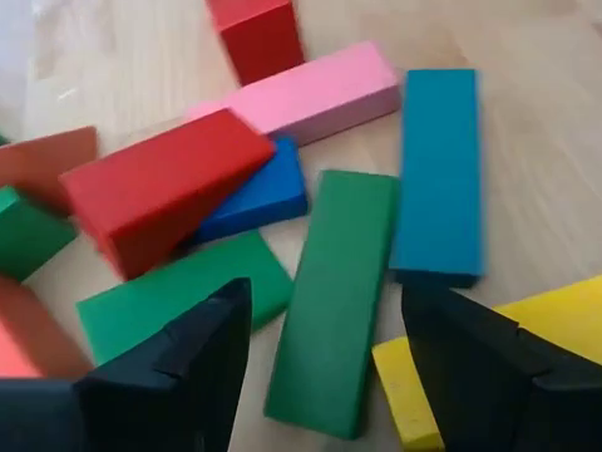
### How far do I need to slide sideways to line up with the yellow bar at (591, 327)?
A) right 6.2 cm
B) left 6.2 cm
A

